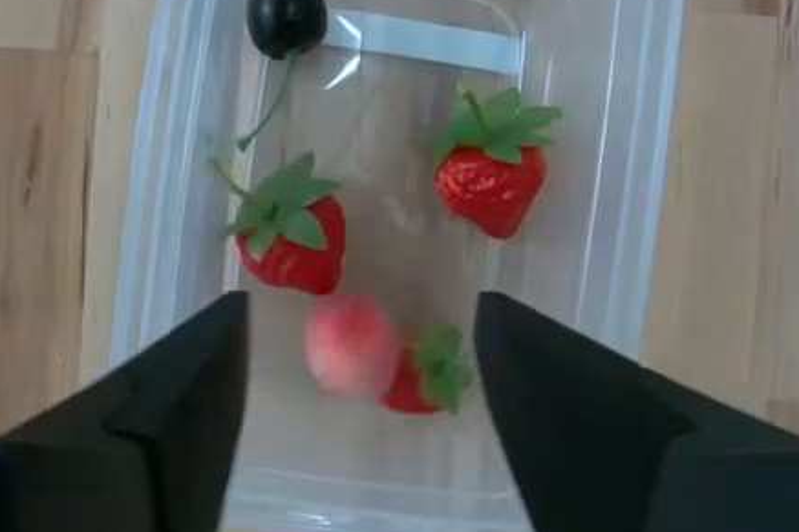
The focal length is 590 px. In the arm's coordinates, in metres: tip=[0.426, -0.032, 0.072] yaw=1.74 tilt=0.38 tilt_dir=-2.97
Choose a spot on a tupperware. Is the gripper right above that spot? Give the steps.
Tupperware: pixel (646, 159)
Going straight down, the gripper lands at: (354, 288)
Gap right in the image ≈ 0.068 m
Gap up in the image ≈ 0.034 m
Image right, in the arm's axes = (cos(yaw), sin(yaw)) = (cos(1.74), sin(1.74)) = (-0.168, 0.986)
Image up, in the arm's axes = (-sin(yaw), cos(yaw)) = (-0.986, -0.168)
Move = gap right · image right + gap up · image up = 0.068 · (-0.168, 0.986) + 0.034 · (-0.986, -0.168) = (-0.045, 0.061) m
Goal = tip + move = (0.426, -0.032) + (-0.045, 0.061) = (0.381, 0.029) m
Length of the move = √((-0.045)² + 0.061²) = 0.076 m
Lined up (within 0.02 m)? 0.076 ≥ 0.02, so no
